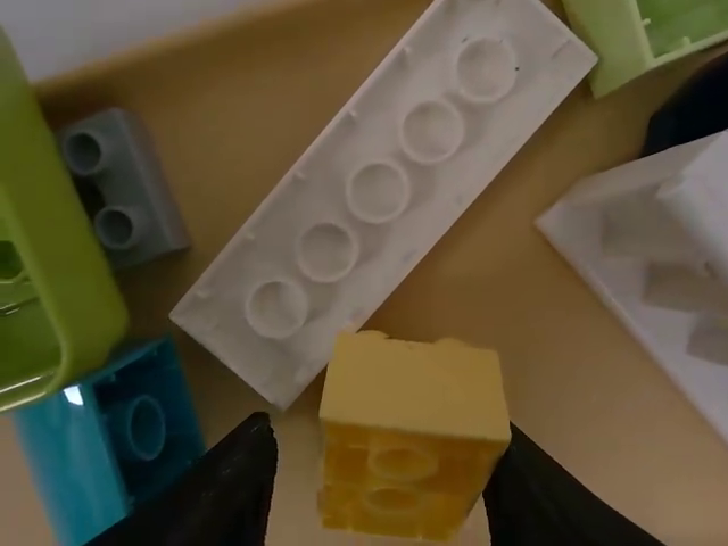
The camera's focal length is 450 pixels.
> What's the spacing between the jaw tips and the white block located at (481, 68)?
7.9 centimeters
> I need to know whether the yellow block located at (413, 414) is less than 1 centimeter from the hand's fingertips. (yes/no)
no
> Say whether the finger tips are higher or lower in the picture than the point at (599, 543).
higher
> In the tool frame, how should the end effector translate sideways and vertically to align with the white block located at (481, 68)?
2.1 centimeters right, 7.1 centimeters up
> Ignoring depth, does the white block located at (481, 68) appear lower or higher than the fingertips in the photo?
higher
